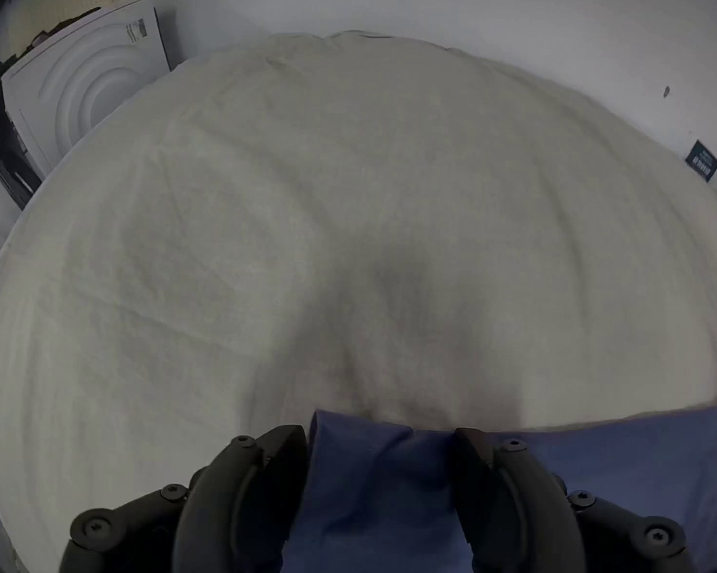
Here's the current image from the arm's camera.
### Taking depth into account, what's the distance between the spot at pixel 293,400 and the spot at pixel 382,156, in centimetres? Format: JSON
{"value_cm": 16.6}

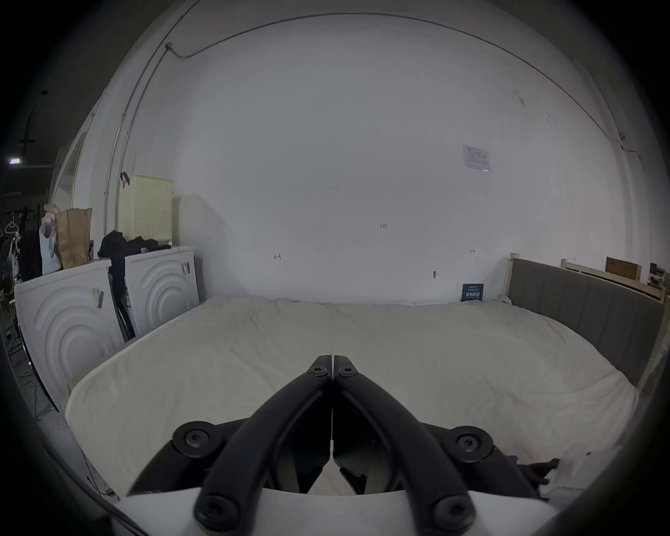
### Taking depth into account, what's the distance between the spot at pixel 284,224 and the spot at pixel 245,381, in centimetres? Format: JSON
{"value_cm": 92.7}

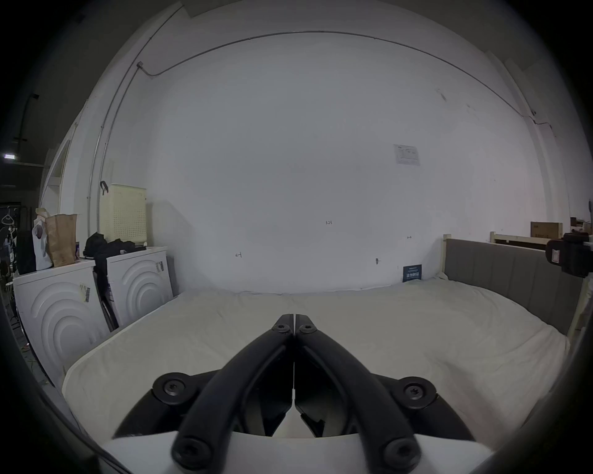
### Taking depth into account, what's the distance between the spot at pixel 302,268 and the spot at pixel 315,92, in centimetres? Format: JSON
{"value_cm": 139.0}

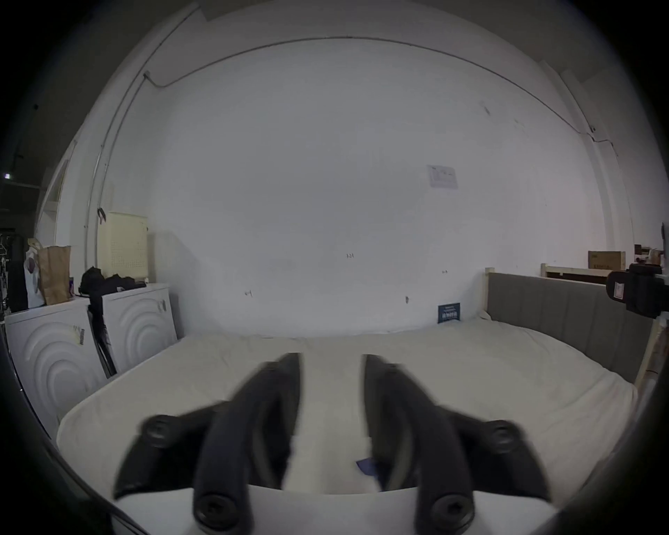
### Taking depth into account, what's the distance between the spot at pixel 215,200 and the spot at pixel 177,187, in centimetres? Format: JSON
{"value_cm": 44.0}

